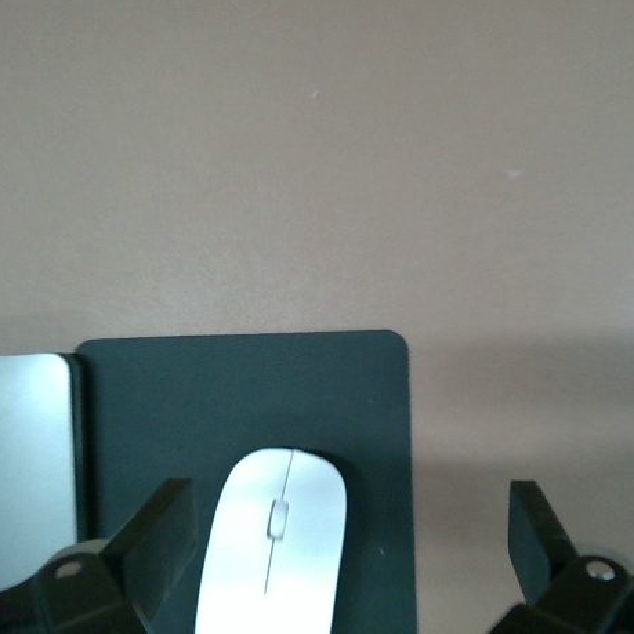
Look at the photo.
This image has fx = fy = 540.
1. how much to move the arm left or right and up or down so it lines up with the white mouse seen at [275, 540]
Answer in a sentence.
Correction is 0.037 m to the left and 0.043 m down.
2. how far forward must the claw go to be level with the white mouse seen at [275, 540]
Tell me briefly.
0.061 m ahead.
